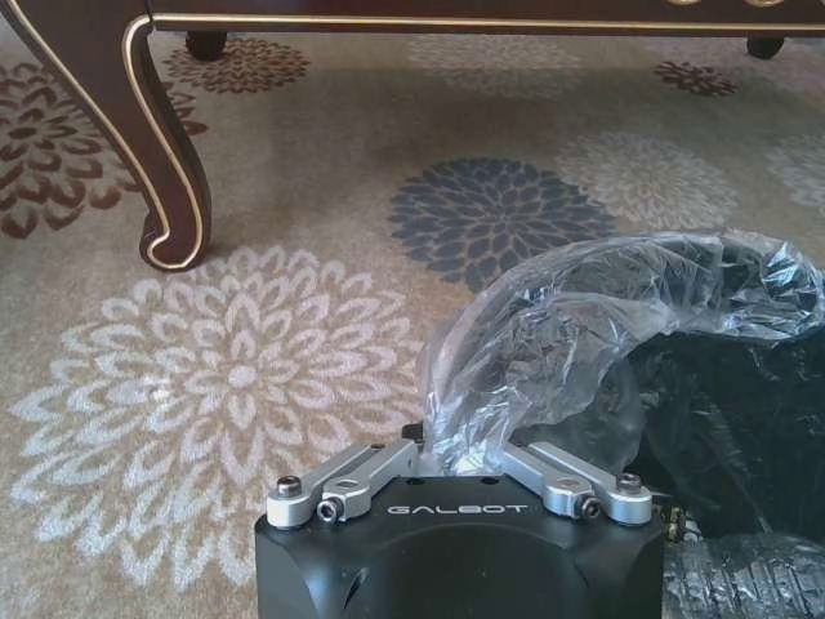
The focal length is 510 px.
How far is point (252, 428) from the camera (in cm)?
54.3
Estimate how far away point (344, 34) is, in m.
1.313
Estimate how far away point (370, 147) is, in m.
0.946
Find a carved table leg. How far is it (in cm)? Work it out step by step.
Position in the image: (204, 45)
Edge pixels: (187, 46), (224, 46)
Size in the image = 224 − 187 = 37 px
Physical size ≈ 7.9 cm
Distance = focal length × physical size ÷ size in the image = 510 × 7.9 ÷ 37 = 108.9 cm
